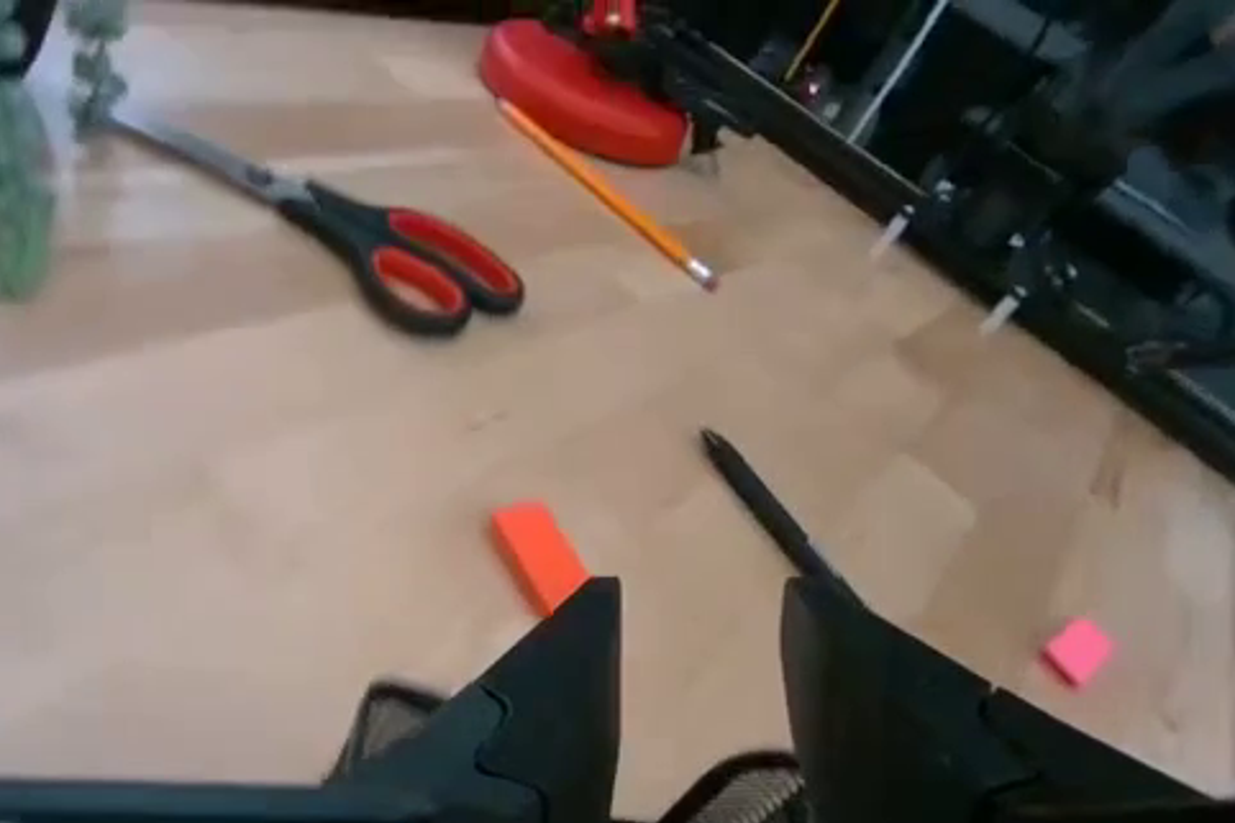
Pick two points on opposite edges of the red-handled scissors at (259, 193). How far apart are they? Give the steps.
Real size ≈ 17.3 cm
Opposite edges: (110, 119), (502, 315)
Apparent size = sqrt((502 - 110)^2 + (315 - 119)^2) = 438 px
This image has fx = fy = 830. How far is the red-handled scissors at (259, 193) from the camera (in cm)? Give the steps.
Distance from the camera = focal length * real size / apparent size = 830 * 17.3 / 438 = 32.8 cm
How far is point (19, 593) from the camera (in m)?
0.190
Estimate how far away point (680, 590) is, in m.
0.284
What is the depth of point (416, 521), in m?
0.255
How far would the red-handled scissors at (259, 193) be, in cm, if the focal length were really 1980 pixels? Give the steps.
Distance from the camera = focal length * real size / apparent size = 1980 * 17.3 / 438 = 78.2 cm
